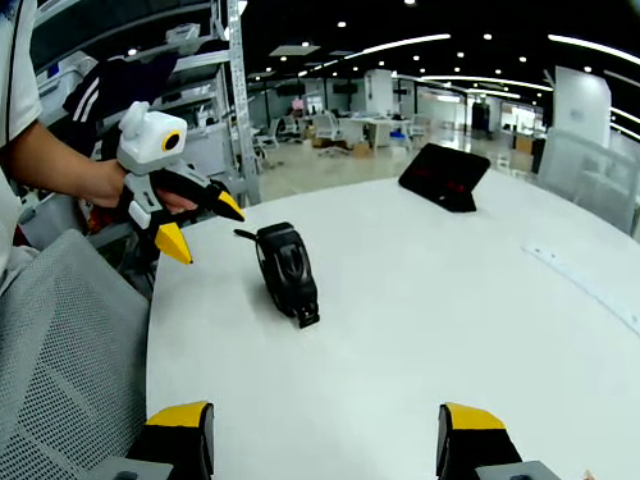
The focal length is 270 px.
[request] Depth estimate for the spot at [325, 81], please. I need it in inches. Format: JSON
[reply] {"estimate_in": 211.1}
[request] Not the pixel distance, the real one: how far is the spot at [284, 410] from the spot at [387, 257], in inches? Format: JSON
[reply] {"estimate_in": 9.8}
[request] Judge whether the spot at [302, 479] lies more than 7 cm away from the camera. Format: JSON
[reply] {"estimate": true}
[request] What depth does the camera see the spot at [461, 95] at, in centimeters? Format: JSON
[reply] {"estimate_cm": 496.6}
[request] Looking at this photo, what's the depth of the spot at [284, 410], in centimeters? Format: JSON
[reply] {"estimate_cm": 18.1}
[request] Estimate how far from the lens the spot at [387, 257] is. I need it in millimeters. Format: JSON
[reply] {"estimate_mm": 368}
